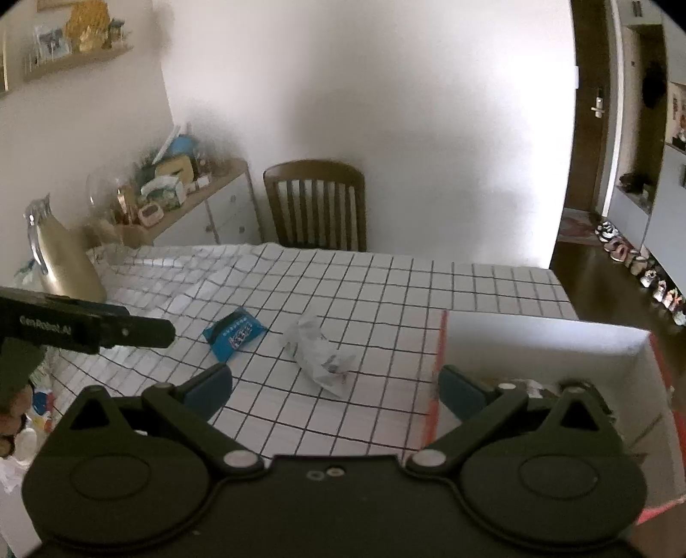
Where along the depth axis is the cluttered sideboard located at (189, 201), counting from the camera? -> I'd say 1021 millimetres.
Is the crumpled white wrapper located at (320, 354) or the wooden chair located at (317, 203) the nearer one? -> The crumpled white wrapper is closer to the camera.
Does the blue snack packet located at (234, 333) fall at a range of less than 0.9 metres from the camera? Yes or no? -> Yes
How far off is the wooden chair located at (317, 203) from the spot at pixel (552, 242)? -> 1007 millimetres
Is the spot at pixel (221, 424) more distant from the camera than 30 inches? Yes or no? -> No
